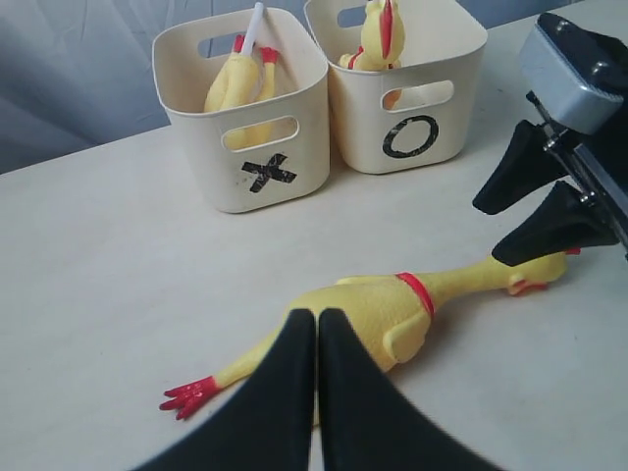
[INFO] lens-to-spot at <278, 181> distance: 541 millimetres
[INFO] the spot at <278, 181> to the spot at <259, 360> dist: 206 millimetres
[INFO] line length the spot at <102, 217> to the spot at <160, 82>: 179 millimetres
[INFO] dist the spot at <224, 224> to the spot at <382, 340>: 259 millimetres
[INFO] the spot at <259, 360> camera depth: 415 millimetres
[INFO] farther one between the spot at <382, 340> and the spot at <89, 205>: The spot at <89, 205>
[INFO] viewer distance to the spot at <224, 224>: 557 millimetres
[INFO] the spot at <102, 217> depth (from camera): 586 millimetres
